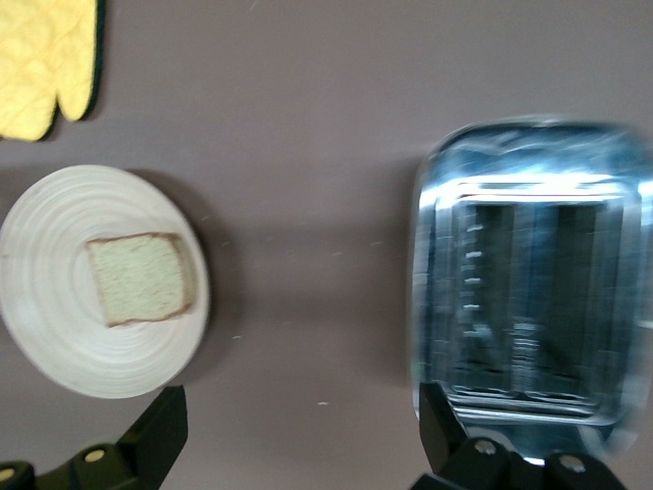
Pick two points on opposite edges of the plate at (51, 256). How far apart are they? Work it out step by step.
Actual size ≈ 30.5 cm
Opposite edges: (105, 166), (105, 398)
Apparent size = 398 - 166 = 232 px
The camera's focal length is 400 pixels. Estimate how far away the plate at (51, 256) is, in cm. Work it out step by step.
Distance from the camera = focal length · actual size / apparent size = 400 · 30.5 / 232 = 52.6 cm
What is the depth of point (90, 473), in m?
0.10
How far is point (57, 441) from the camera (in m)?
0.60
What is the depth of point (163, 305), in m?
0.51
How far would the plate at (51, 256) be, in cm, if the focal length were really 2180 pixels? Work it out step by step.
Distance from the camera = focal length · actual size / apparent size = 2180 · 30.5 / 232 = 286.6 cm
